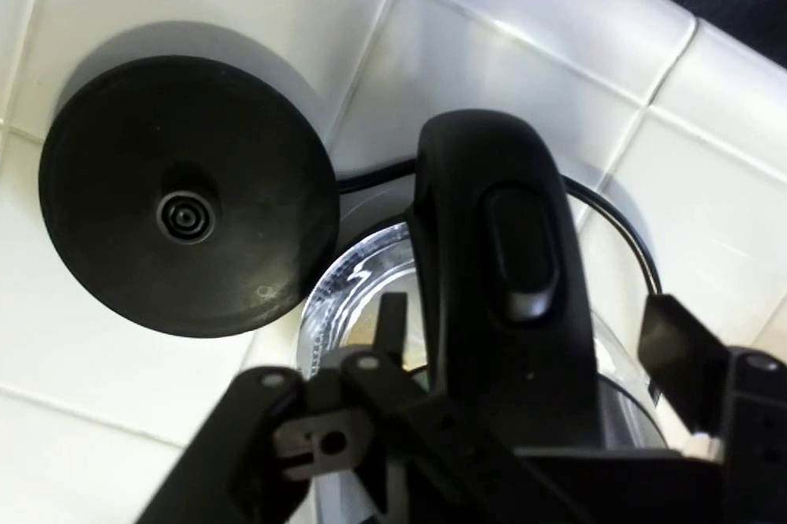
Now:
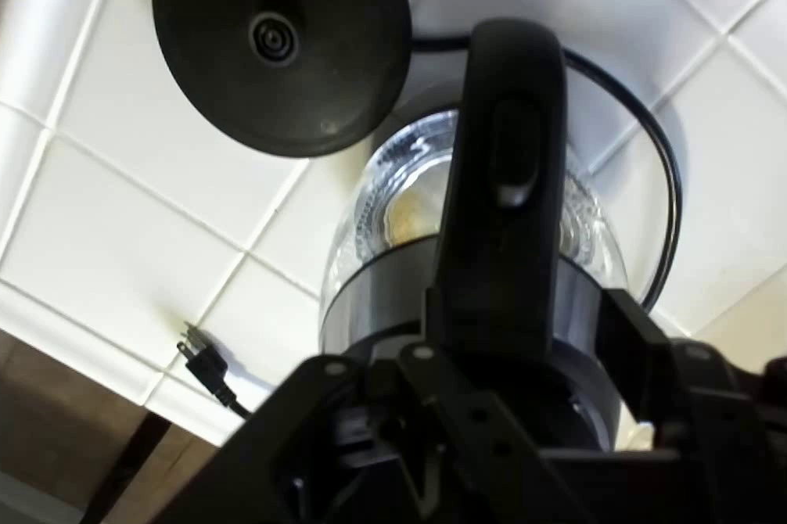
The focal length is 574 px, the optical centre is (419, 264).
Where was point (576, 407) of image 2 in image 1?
moved
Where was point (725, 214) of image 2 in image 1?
[701, 275]
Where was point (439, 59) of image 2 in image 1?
[368, 194]
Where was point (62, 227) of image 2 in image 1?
out of view
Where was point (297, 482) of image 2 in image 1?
on the gripper
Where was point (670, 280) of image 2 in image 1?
hidden
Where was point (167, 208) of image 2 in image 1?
[99, 426]
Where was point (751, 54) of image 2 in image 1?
[676, 117]
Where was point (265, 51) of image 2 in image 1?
[178, 231]
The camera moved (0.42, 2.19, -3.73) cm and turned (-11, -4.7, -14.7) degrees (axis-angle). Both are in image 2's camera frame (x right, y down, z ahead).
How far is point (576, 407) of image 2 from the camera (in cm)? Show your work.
Match in image 1: it moved, so can't triangulate
Estimated depth: about 17.5 cm
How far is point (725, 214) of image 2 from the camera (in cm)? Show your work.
Match in image 1: (701, 275)
Lens distortion: small
Corrected for the turn = (701, 275) rotated by (11, 4.7, 14.7) degrees = (764, 245)
Disparity in x = 764 - 725 = 39 px
Pixels from centre = 764 - 419 = 345 px
Depth = (focal length * move right - pixels from centre * move ahead) / disparity = (574 * 0.42 - 345 * (-3.73)) / 39 = (241.08 - (-1286.85)) / 39 = 1527.93 / 39 = 39.2 cm
